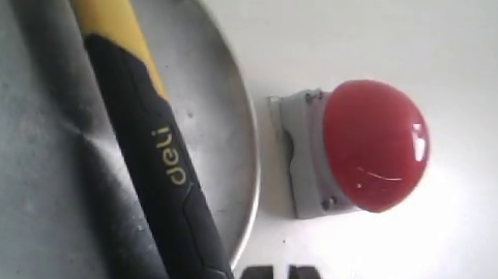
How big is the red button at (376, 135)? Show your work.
Actual size ≈ 8.4 cm
Edge pixels: (376, 82), (376, 212)
Size in pixels = 212 − 82 = 130 px
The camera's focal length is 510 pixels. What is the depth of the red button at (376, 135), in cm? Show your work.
Depth = focal length × actual size ÷ size in pixels = 510 × 8.4 ÷ 130 = 33.0 cm
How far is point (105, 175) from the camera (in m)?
0.24
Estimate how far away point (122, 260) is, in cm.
24.1
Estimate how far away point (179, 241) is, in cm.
22.4
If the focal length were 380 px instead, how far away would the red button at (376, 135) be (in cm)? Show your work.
Depth = focal length × actual size ÷ size in pixels = 380 × 8.4 ÷ 130 = 24.6 cm
